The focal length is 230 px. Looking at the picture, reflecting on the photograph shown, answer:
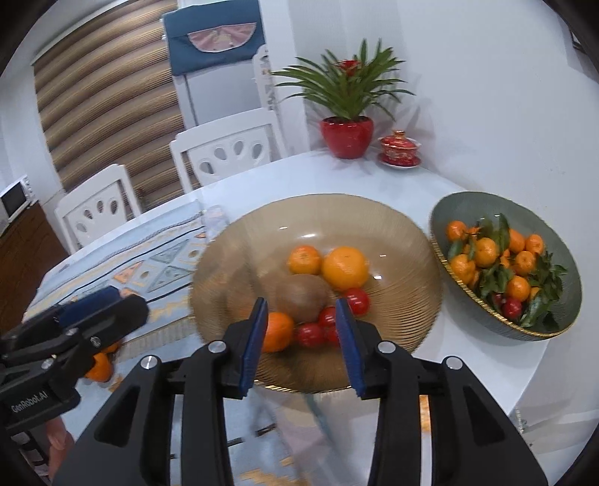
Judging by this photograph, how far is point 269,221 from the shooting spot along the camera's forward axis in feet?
1.08

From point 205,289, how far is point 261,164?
1.934 ft

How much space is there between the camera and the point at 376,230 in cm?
30.0

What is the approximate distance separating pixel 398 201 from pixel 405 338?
0.32 meters

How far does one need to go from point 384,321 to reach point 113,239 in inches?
25.74

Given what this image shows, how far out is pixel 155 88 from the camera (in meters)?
1.14

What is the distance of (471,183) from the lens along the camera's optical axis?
423 mm

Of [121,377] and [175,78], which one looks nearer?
[121,377]

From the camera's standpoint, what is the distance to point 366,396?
6.5cm

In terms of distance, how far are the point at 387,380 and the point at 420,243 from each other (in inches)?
8.45

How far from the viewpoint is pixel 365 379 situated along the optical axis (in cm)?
6.7

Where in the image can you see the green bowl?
(554, 239)

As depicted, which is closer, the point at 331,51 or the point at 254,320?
the point at 254,320

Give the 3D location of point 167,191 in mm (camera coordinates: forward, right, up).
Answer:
(1628, -1082, 455)

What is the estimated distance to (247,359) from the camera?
0.08 metres

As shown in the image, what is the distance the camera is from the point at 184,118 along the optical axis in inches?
35.75

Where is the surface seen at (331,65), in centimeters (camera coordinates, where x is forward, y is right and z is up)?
(54.0, 9.7, 55.4)

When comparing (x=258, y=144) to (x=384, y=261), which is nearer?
(x=384, y=261)
